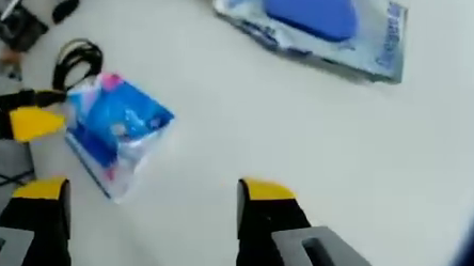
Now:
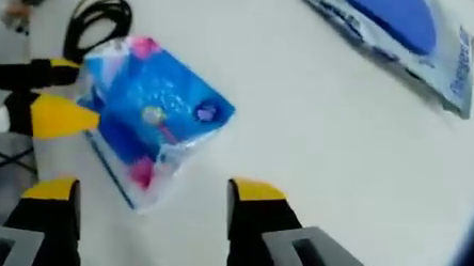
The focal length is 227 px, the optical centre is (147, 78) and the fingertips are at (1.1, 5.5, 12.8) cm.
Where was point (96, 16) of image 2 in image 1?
[76, 60]
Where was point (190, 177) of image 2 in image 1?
[151, 170]
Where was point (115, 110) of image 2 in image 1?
[92, 130]
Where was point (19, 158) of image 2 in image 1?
[20, 178]
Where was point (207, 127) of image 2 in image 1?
[154, 130]
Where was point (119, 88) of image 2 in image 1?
[94, 113]
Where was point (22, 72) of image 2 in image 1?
[12, 99]
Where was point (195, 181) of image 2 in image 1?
[155, 172]
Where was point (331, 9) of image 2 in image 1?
[250, 25]
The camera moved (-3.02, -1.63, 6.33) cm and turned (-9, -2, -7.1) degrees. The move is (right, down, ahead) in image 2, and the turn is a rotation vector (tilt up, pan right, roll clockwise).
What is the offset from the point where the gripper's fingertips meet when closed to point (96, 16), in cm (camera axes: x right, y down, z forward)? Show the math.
In image 1: (76, 60)
Lens distortion: small
With the camera's turn undone = (76, 60) rotated by (9, 2, 7.1) degrees = (88, 15)
Disparity in x = 88 - 96 = -8 px, too small to triangulate
Estimated depth ≈ 30.7 cm
Right of the camera ≈ -7.2 cm
Down from the camera ≈ -8.8 cm
Offset = (right, down, depth) - fingertips = (-7.2, -8.8, 30.7) - (1.1, 5.5, 12.8) = (-8.3, -14.3, 17.9) cm
Between the fingers? no
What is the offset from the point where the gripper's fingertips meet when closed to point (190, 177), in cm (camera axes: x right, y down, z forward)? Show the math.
In image 1: (151, 170)
Lens distortion: small
With the camera's turn undone = (151, 170) rotated by (9, 2, 7.1) degrees = (150, 131)
Disparity in y = 131 - 177 = -46 px
Pixels from centre = 131 - 78 = 53 px
Depth = (focal length × move down - pixels from centre × move ahead) / disparity = (227 × (-1.63) - 53 × 6.33) / (-46) = (-370.01 - 335.49) / (-46) = -705.5 / (-46) = 15.3 cm
Right of the camera ≈ 3.1 cm
Down from the camera ≈ 7.3 cm
Offset = (right, down, depth) - fingertips = (3.1, 7.3, 15.3) - (1.1, 5.5, 12.8) = (2.0, 1.8, 2.5) cm
Between the fingers? no
